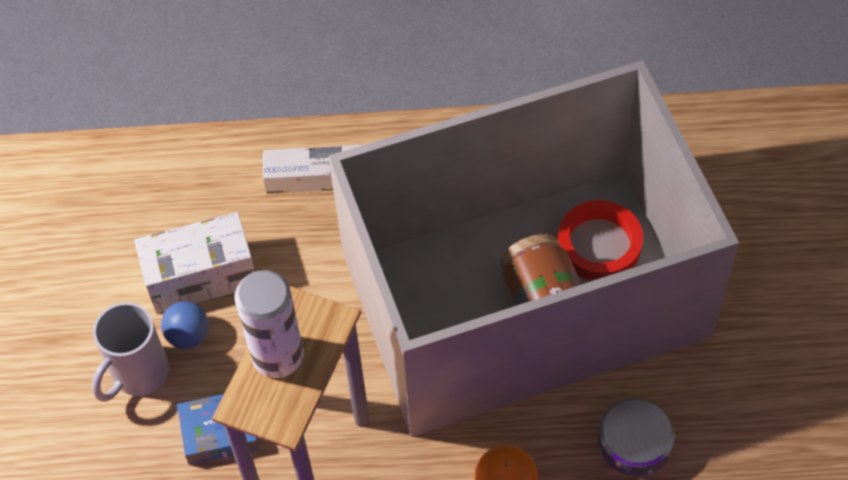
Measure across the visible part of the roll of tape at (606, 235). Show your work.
Real size ~ 9.7 cm
Endpoints: (565, 249), (639, 224)
Size in pixels = sqrt((639 - 565)**2 + (249 - 224)**2) = 78 px
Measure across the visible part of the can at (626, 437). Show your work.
Real size ~ 8.5 cm
Endpoints: (598, 437), (674, 437)
Size in pixels = 674 - 598 = 76 px
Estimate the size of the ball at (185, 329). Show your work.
Real size ~ 5.5 cm
Endpoints: (185, 301), (185, 348)
Size in pixels = 348 - 301 = 47 px
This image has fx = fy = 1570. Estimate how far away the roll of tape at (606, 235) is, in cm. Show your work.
Depth = focal length * real size / size in pixels = 1570 * 9.7 / 78 = 195.2 cm
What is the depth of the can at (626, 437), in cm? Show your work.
Depth = focal length * real size / size in pixels = 1570 * 8.5 / 76 = 175.6 cm
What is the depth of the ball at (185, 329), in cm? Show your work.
Depth = focal length * real size / size in pixels = 1570 * 5.5 / 47 = 183.7 cm
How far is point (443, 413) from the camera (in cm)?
179.4
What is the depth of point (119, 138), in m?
2.05
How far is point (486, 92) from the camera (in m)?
3.09
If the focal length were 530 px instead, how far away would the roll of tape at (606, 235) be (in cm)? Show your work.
Depth = focal length * real size / size in pixels = 530 * 9.7 / 78 = 65.9 cm
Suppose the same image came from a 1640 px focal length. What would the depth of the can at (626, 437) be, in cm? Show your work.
Depth = focal length * real size / size in pixels = 1640 * 8.5 / 76 = 183.4 cm
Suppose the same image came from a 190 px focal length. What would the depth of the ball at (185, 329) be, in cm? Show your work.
Depth = focal length * real size / size in pixels = 190 * 5.5 / 47 = 22.2 cm
